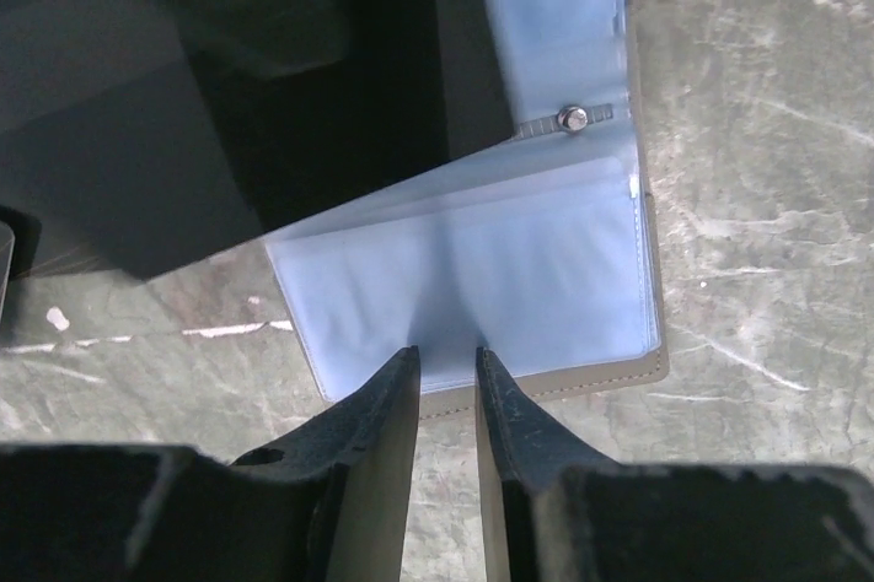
To bring the tool in line with the wallet at pixel (564, 283), nudge it right.
